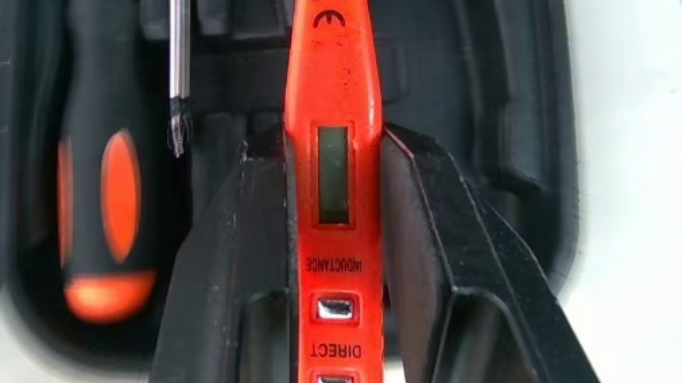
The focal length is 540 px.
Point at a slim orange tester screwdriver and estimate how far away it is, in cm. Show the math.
Position in the image: (328, 97)
Edges: (285, 104), (382, 104)
Apparent size = 382 - 285 = 97 px
Real size ~ 1.7 cm
Distance from the camera = focal length * real size / apparent size = 540 * 1.7 / 97 = 9.5 cm
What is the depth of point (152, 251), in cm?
13.4
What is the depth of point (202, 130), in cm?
14.5
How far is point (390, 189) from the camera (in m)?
0.085
